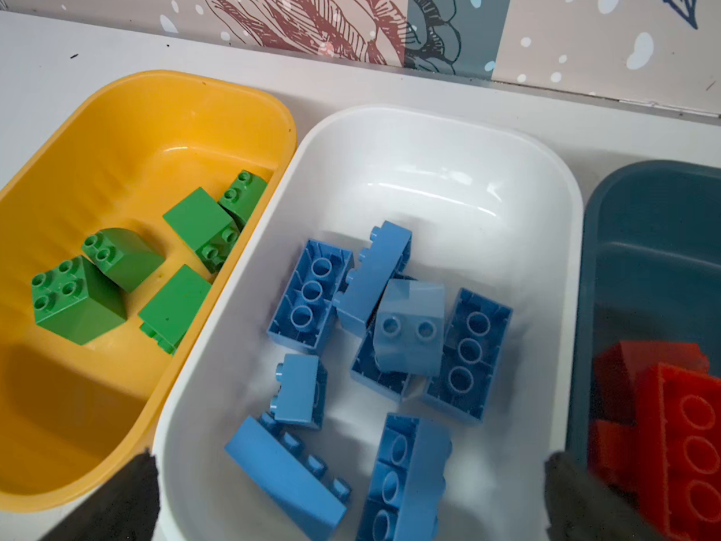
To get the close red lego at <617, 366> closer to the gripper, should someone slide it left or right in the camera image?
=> Left
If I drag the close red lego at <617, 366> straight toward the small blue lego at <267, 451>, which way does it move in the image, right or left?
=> Left
